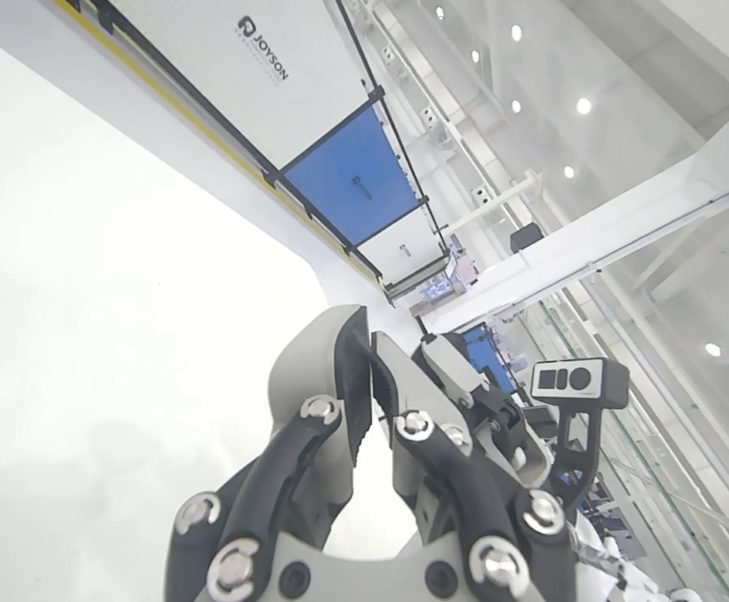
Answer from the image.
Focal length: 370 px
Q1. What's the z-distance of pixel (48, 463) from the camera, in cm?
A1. It's roughly 19.8 centimetres from the lens.

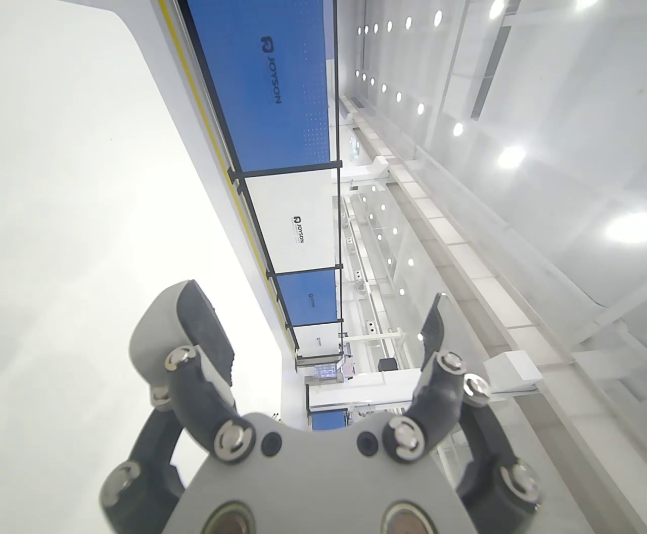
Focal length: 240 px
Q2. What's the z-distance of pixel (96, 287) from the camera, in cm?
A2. It's roughly 21.7 centimetres from the lens.

